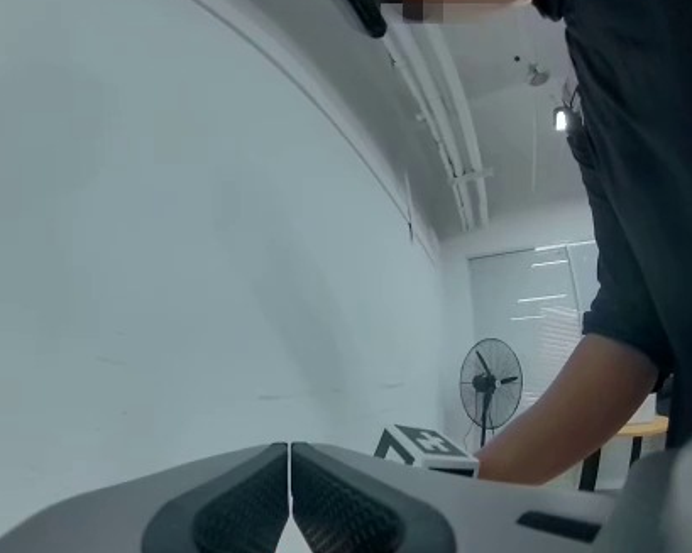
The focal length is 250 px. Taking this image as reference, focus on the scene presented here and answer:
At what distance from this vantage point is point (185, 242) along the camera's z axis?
383 millimetres

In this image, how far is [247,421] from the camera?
406 mm

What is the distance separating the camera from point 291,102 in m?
0.791

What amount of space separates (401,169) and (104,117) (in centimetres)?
202.6

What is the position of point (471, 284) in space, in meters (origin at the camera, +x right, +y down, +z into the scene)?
(1.304, 0.058, 2.638)

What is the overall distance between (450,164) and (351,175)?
4.172 feet

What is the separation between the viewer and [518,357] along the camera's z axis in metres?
2.200

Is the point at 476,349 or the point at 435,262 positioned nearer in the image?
the point at 476,349

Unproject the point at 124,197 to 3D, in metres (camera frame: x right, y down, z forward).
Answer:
(-0.327, -0.140, 0.302)

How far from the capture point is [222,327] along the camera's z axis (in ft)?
1.351

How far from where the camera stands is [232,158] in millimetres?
517

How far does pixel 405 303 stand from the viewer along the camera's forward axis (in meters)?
1.393

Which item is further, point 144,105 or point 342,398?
point 342,398

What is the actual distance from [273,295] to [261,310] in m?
0.052

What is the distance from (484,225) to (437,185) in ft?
2.296

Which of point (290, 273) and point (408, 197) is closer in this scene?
point (290, 273)

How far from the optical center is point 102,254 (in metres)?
0.260

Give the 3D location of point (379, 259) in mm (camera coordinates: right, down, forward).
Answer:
(150, -76, 1159)

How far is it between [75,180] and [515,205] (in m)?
3.317

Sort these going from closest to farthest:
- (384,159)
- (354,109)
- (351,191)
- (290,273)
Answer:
(290,273)
(351,191)
(354,109)
(384,159)

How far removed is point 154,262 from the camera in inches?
12.91

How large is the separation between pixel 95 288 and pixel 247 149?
1.515ft

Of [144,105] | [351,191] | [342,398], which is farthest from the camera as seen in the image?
[351,191]
